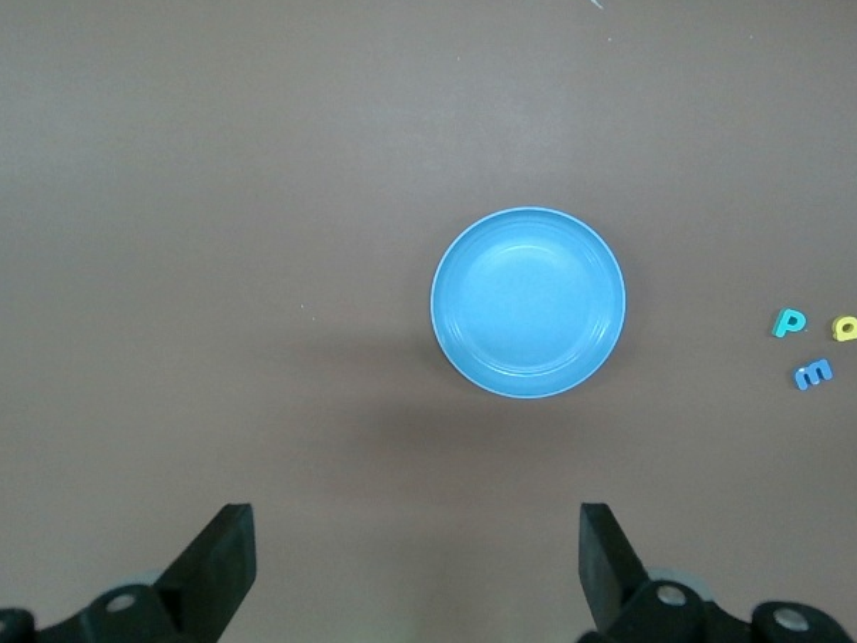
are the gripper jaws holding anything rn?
no, nothing between them
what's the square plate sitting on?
the plate is round, on a plain grey-brown surface
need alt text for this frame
A blue plate and a few colourful toy letters on a plain surface, with dark gripper fingers at the bottom edge.
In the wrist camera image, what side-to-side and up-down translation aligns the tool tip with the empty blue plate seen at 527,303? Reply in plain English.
Needs 8.7 cm to the right and 3.0 cm up to point at the empty blue plate seen at 527,303.
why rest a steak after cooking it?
so it keeps more of its juices when cut
